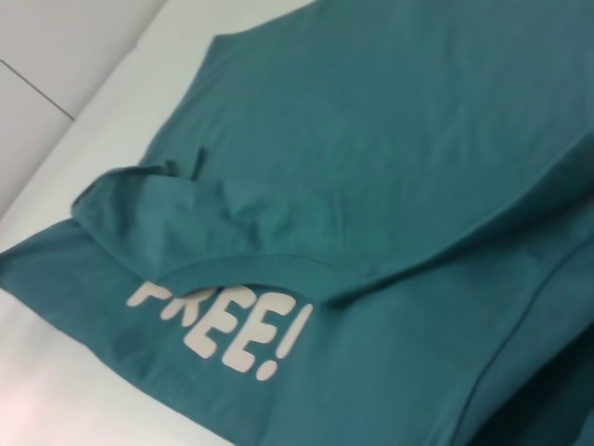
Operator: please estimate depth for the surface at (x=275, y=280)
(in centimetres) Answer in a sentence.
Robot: Relative to the camera, the surface at (x=275, y=280) sits at a depth of 36.9 centimetres.
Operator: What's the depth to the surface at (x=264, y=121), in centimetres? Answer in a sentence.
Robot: The range from the camera to the surface at (x=264, y=121) is 50.1 centimetres.
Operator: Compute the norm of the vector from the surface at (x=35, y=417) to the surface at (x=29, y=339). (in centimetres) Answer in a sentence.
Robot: The segment joining the surface at (x=35, y=417) and the surface at (x=29, y=339) has a length of 10.8 centimetres.
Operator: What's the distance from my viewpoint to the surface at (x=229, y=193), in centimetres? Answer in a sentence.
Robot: From the viewpoint of this photo, the surface at (x=229, y=193) is 46.0 centimetres away.
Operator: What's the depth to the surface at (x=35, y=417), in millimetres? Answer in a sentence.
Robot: In this image, the depth of the surface at (x=35, y=417) is roughly 472 millimetres.
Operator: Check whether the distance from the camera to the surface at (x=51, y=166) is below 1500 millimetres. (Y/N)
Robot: Y
